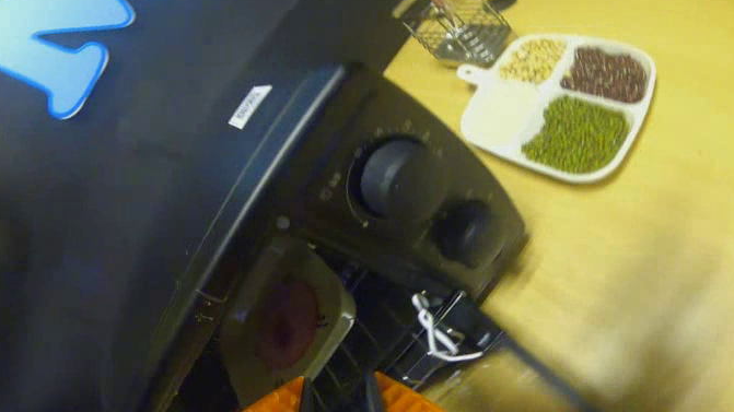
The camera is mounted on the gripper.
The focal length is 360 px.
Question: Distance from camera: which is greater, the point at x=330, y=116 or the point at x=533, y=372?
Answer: point at x=533, y=372

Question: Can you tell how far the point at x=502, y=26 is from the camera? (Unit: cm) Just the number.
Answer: 30.1

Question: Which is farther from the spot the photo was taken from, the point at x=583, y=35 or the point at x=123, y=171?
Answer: point at x=123, y=171

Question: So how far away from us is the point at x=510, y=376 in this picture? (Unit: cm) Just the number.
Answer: 19.2

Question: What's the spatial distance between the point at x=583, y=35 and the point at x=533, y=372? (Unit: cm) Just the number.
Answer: 33.4

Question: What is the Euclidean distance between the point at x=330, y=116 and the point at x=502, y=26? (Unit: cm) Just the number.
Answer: 30.2

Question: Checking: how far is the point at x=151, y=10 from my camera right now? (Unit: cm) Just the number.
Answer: 29.7

